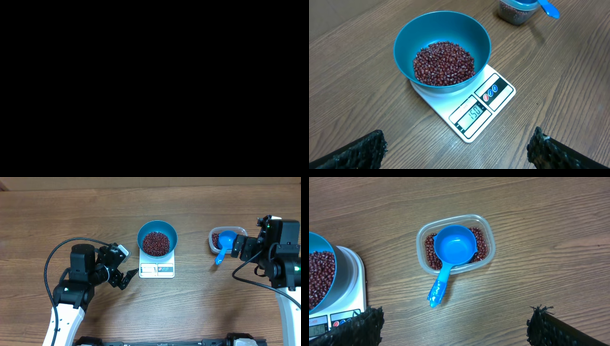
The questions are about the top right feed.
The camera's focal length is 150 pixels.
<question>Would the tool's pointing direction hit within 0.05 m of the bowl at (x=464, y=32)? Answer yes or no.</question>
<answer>Yes.</answer>
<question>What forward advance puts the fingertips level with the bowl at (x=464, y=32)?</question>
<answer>About 0.267 m.</answer>
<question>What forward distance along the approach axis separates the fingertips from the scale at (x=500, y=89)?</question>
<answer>About 0.212 m.</answer>
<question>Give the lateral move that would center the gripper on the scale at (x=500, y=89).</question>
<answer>Right 0.083 m.</answer>
